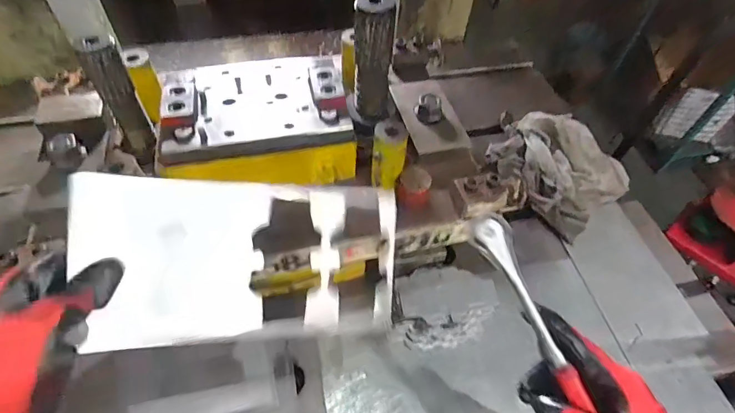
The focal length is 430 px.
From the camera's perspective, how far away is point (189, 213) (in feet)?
1.06

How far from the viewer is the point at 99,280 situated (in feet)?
0.91

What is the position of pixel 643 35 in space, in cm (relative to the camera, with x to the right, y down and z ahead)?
(145.2, -90.2, 227.6)

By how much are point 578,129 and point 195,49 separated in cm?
113.0

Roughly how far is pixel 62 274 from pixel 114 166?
209mm

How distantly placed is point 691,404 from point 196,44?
1.48 metres

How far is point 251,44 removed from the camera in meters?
1.39

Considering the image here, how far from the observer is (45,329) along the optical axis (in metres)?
0.25

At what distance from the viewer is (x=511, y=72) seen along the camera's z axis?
89.6cm

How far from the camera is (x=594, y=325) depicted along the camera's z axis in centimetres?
61.2

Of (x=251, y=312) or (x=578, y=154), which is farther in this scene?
(x=578, y=154)

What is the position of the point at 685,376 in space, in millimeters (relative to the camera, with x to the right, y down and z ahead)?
(416, 222, 565)

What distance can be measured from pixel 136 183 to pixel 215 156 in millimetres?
205

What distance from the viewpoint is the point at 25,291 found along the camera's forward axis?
259 millimetres

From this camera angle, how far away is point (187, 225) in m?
0.32

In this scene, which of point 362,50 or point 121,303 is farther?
point 362,50

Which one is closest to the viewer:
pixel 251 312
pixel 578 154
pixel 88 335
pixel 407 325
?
pixel 88 335

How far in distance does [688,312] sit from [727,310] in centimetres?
56.1

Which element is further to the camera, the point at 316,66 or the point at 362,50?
the point at 316,66

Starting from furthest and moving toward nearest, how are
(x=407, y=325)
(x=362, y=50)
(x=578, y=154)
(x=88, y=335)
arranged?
(x=578, y=154) > (x=407, y=325) > (x=362, y=50) > (x=88, y=335)

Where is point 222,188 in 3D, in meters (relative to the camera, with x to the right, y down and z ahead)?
(-0.111, -0.014, 0.331)

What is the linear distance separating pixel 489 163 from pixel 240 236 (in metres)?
0.55

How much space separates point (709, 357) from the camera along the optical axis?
590 mm
